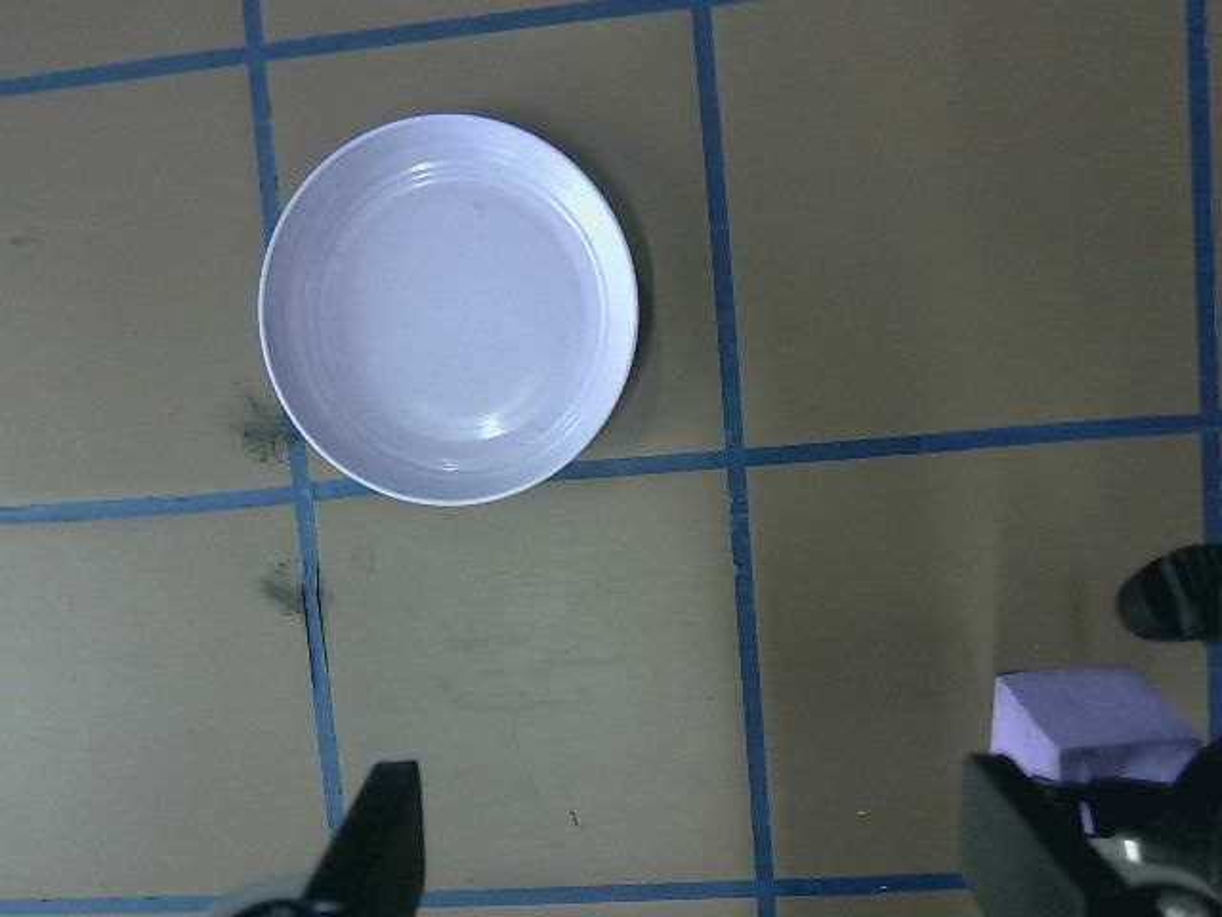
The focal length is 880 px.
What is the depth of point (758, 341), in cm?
46.5
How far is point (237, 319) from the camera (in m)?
0.489
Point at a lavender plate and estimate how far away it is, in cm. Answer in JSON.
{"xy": [451, 304], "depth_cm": 47.5}
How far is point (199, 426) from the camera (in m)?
0.496
